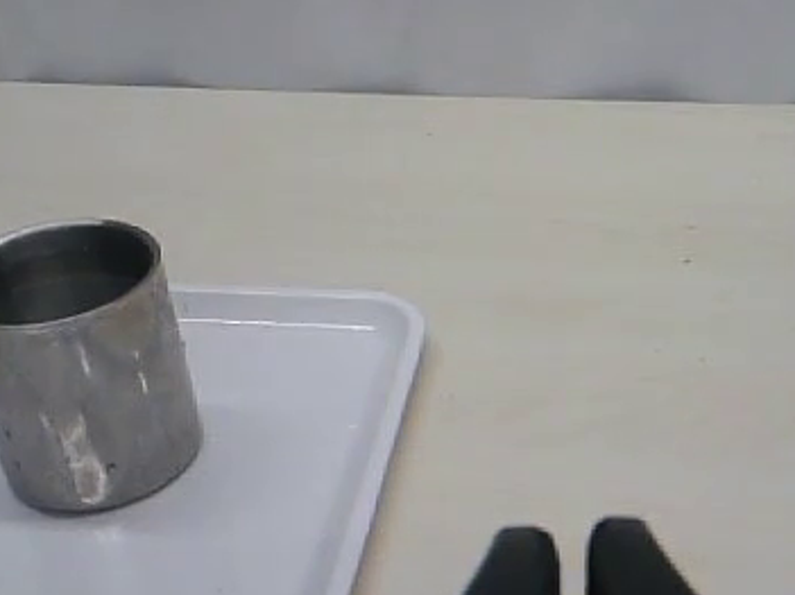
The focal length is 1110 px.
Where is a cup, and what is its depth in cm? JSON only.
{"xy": [55, 399], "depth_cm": 36.8}
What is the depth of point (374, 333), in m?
0.487
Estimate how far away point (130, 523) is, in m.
0.391
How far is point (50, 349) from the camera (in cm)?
35.8
